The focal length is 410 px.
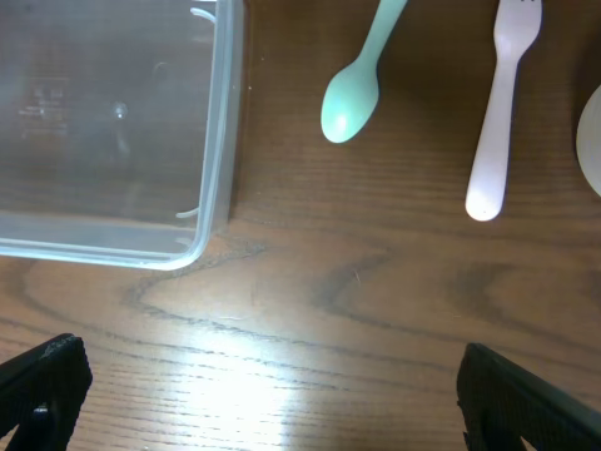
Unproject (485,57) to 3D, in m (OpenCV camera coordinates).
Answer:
(0.118, -0.108, 0.270)

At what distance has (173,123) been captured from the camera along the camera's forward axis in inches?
11.00

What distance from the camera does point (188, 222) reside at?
283 mm

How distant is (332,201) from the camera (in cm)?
27.9

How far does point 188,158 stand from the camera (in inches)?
11.03

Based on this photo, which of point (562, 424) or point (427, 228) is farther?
point (427, 228)

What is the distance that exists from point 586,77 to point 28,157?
15.14 inches

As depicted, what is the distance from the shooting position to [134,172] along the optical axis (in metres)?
0.28

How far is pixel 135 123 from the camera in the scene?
0.28 metres

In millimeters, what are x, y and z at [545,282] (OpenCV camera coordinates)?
(157, 37, 275)

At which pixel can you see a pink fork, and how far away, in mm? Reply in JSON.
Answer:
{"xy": [492, 125], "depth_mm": 268}

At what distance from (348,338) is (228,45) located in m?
0.22

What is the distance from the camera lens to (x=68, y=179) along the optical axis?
0.28 m

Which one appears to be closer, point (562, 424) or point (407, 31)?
point (562, 424)

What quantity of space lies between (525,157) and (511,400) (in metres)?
0.23

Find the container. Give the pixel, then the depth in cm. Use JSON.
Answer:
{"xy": [58, 125], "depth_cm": 28.3}

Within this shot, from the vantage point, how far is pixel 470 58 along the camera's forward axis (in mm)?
270

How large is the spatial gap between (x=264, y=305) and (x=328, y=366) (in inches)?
2.40
